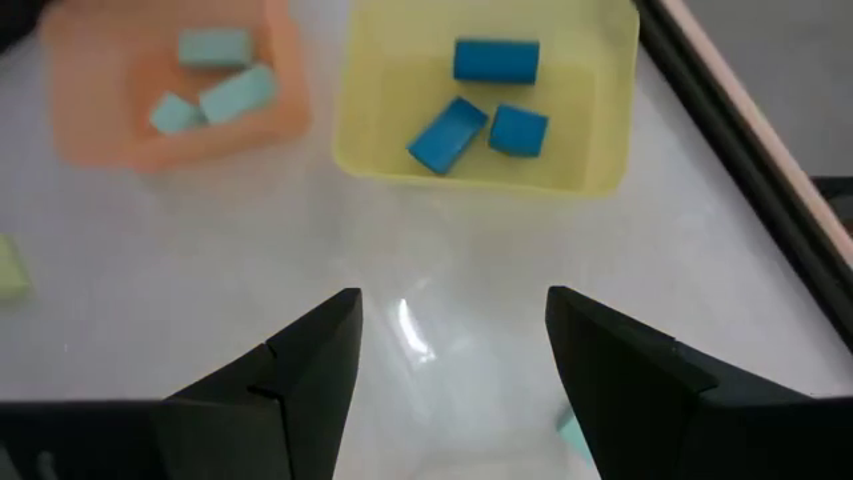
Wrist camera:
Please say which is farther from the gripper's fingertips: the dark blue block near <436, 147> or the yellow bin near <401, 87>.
the yellow bin
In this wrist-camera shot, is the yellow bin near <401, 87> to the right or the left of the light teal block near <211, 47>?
right
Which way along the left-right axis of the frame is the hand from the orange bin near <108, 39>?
right
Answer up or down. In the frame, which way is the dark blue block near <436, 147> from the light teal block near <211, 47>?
down
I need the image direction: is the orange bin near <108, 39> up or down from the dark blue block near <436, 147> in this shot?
up
